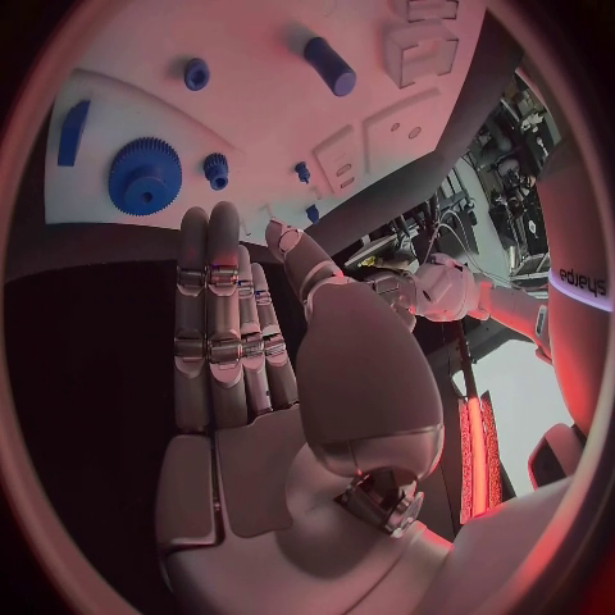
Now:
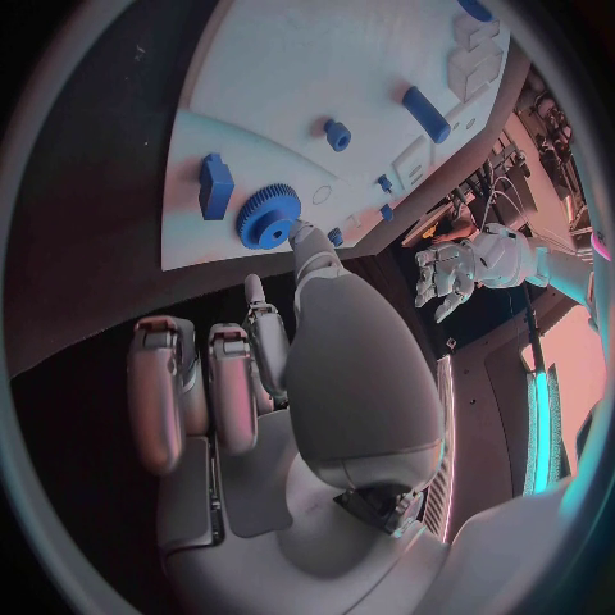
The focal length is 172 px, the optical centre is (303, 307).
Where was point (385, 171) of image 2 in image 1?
[303, 158]
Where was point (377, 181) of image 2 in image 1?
[294, 168]
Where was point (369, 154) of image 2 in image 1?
[272, 122]
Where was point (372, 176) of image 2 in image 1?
[285, 159]
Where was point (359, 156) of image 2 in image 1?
[255, 121]
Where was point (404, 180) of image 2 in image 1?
[330, 177]
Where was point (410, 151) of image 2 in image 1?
[335, 140]
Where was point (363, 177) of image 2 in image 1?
[272, 157]
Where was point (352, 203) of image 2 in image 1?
[263, 188]
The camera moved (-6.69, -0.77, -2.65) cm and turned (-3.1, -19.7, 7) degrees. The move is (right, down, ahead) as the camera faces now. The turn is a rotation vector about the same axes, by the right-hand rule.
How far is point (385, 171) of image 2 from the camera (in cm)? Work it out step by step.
Match in image 1: (303, 158)
Lens distortion: too large to triangulate
Depth by eye: about 18.2 cm
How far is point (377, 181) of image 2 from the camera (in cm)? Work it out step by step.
Match in image 1: (294, 168)
Lens distortion: too large to triangulate
Depth by eye: about 19.5 cm
